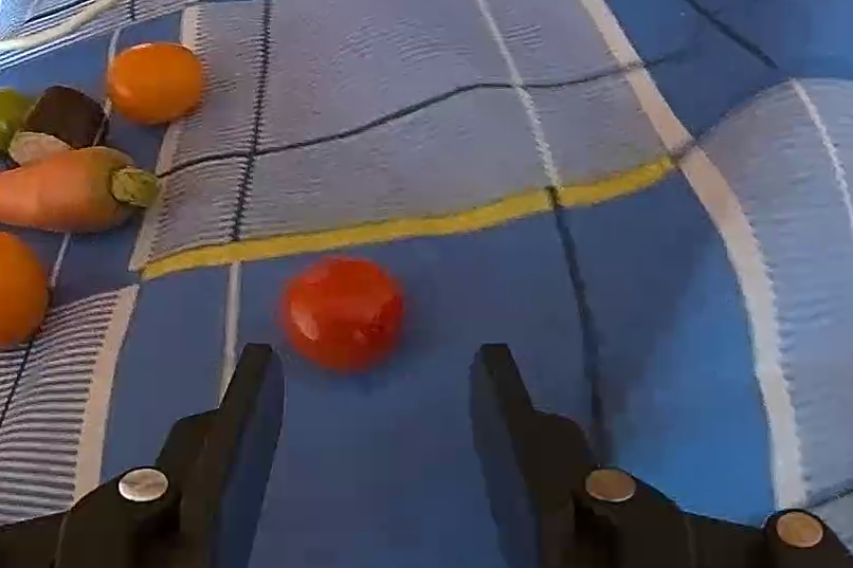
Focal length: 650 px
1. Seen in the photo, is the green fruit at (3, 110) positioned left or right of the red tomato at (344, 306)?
left
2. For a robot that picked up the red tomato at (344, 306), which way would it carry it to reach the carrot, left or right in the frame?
left
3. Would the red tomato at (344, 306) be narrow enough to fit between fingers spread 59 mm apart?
yep
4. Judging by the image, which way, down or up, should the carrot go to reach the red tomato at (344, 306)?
down
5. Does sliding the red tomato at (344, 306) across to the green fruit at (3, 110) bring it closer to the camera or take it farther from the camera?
farther
